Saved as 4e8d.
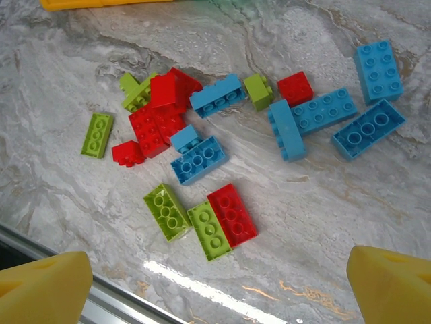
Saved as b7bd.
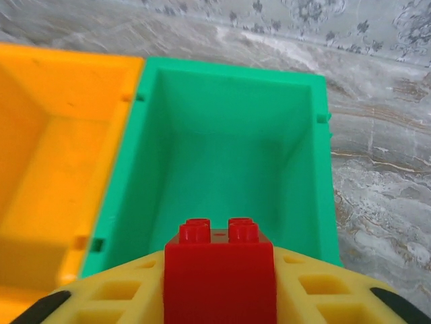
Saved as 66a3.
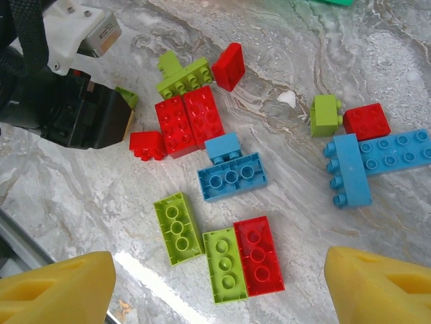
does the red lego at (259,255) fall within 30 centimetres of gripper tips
Yes
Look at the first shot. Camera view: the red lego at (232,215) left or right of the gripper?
right
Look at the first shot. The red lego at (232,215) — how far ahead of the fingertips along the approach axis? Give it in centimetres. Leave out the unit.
17.1
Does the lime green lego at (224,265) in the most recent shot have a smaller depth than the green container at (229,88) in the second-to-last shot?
No
